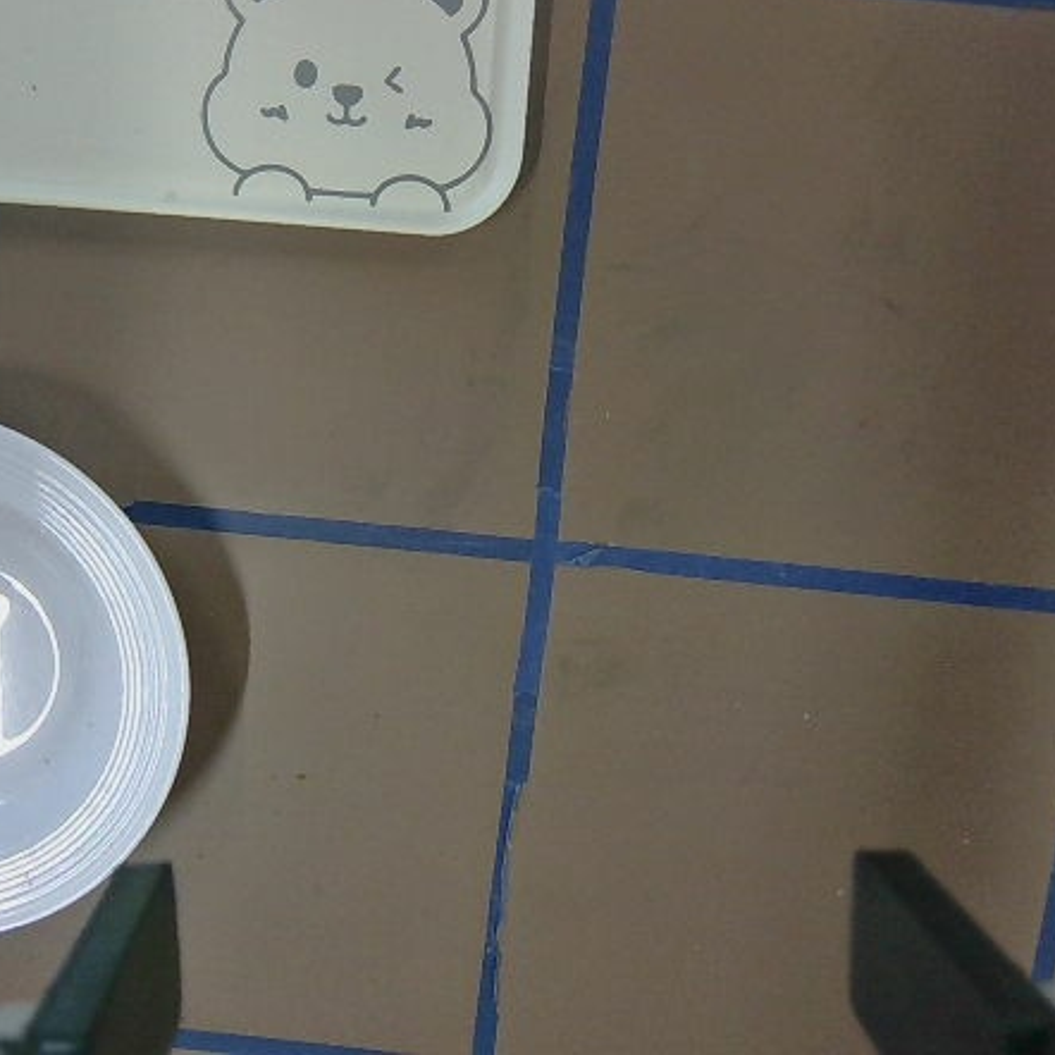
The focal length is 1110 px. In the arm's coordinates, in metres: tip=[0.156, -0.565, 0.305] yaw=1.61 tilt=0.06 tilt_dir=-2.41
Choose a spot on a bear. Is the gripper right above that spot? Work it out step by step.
Bear: pixel (342, 94)
Where the gripper would land: (483, 569)
Error right in the image ≈ -0.052 m
Error up in the image ≈ 0.196 m
Image right, in the arm's axes = (cos(yaw), sin(yaw)) = (cos(1.61), sin(1.61)) = (-0.039, 0.999)
Image up, in the arm's axes = (-sin(yaw), cos(yaw)) = (-0.999, -0.039)
Move = error right × image right + error up × image up = -0.052 × (-0.039, 0.999) + 0.196 × (-0.999, -0.039) = (-0.194, -0.060) m
New position = tip + move = (0.156, -0.565) + (-0.194, -0.060) = (-0.038, -0.625) m
Length of the move = √((-0.194)² + (-0.060)²) = 0.203 m
Lined up (within 0.02 m)? 0.203 ≥ 0.02, so no
